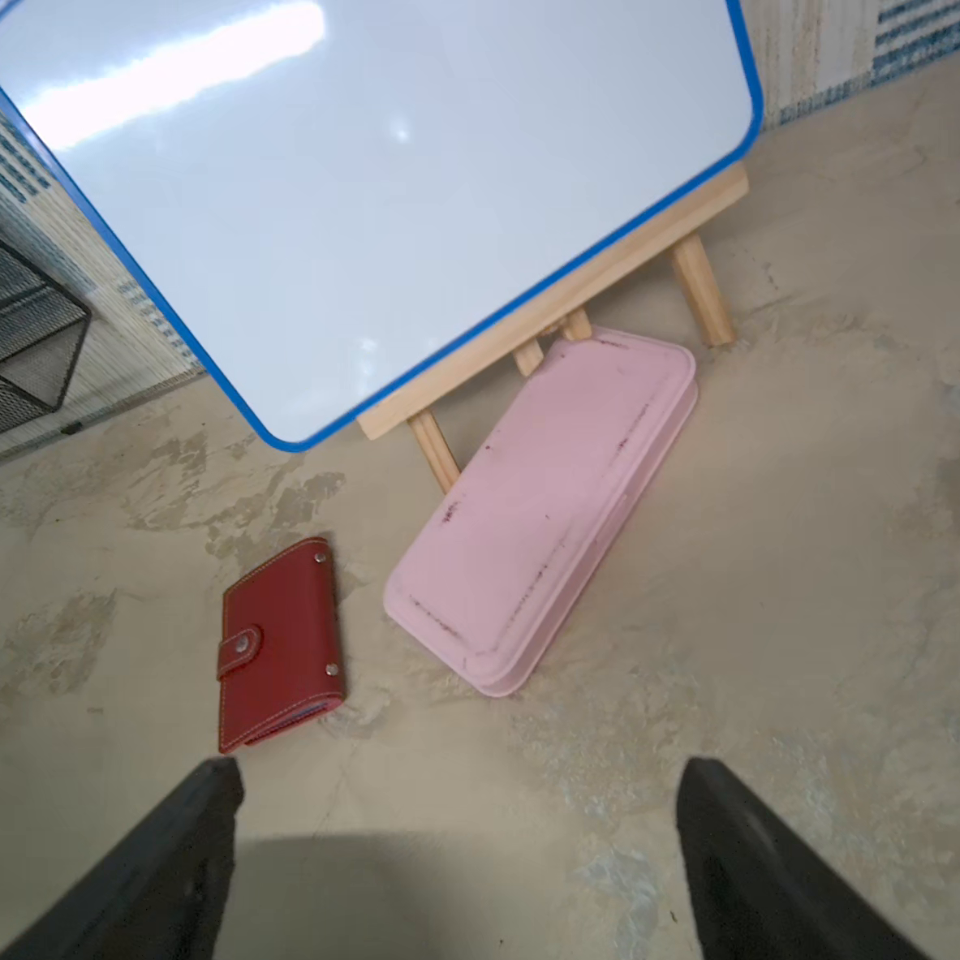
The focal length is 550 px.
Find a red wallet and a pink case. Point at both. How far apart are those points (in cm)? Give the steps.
Red wallet: pixel (281, 660), depth ≈ 32.2 cm
Pink case: pixel (486, 583), depth ≈ 27.6 cm
Offset in the image plane ≈ 12.9 cm
Depth offset = 32.2 − 27.6 = 4.6 cm
Distance = √(offset in the image plane² + depth offset²) = √(12.9² + 4.6²) = 13.7 cm
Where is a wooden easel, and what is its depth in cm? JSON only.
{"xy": [557, 312], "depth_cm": 27.9}
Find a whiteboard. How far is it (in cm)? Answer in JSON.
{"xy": [340, 174], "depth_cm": 25.6}
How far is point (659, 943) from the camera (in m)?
0.20
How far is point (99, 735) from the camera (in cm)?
37.9
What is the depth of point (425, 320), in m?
0.28
